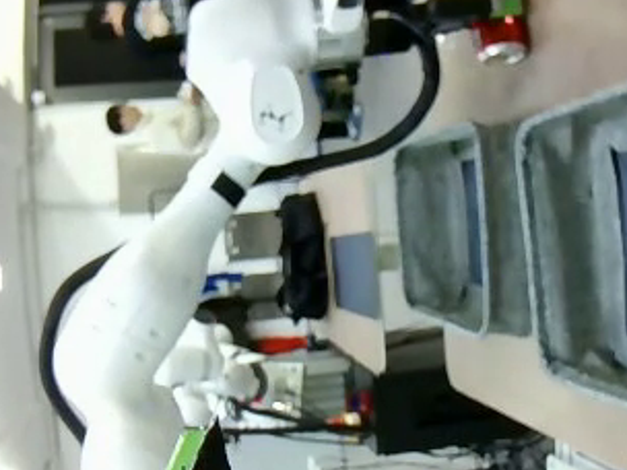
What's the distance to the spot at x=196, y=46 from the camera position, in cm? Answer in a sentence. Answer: The range from the camera to the spot at x=196, y=46 is 73.8 centimetres.
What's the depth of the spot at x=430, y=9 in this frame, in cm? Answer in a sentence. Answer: The spot at x=430, y=9 is at a depth of 73.6 centimetres.
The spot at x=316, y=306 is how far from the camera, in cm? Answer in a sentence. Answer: Along the camera's viewing axis, the spot at x=316, y=306 is 255.2 centimetres out.
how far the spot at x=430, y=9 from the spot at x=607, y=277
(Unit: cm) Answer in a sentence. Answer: The vector from the spot at x=430, y=9 to the spot at x=607, y=277 has a length of 32.0 centimetres.
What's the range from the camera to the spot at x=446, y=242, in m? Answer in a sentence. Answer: The range from the camera to the spot at x=446, y=242 is 0.992 metres.
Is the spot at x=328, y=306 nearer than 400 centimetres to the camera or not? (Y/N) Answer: Y
